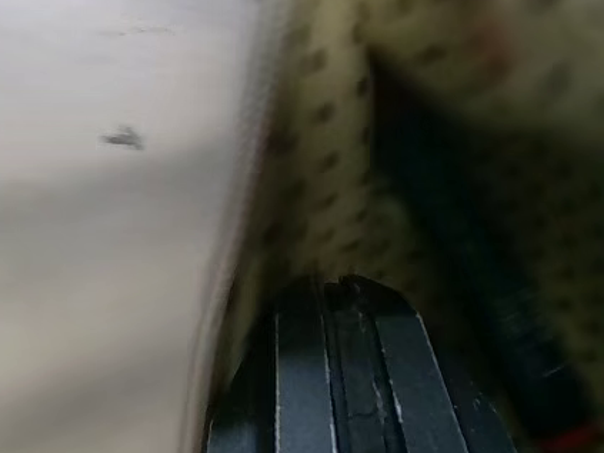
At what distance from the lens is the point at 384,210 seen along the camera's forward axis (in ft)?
0.35

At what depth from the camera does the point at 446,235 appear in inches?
4.17

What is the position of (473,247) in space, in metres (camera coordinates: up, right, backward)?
(-0.004, 0.031, -0.105)

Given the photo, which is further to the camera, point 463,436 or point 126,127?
point 126,127

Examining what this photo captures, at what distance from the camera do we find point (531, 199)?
10.3 centimetres

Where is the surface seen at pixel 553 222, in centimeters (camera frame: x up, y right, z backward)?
(0.1, 4.4, -10.2)

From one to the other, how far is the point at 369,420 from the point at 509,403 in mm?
51

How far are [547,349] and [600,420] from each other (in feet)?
0.04

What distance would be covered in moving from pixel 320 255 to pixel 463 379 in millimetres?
35

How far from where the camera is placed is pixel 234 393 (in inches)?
2.54

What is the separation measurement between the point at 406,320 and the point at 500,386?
0.04 metres

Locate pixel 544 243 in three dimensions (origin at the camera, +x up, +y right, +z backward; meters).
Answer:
(-0.003, 0.044, -0.104)

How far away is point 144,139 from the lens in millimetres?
138

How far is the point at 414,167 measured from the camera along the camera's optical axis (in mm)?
105

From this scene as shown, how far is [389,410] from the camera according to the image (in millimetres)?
63

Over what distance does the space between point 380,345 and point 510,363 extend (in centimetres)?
4.3

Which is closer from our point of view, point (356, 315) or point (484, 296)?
point (356, 315)

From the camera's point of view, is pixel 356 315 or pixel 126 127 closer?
pixel 356 315

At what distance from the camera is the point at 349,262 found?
0.336 ft

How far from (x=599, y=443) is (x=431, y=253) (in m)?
0.04

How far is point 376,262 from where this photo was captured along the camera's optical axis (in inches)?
4.22
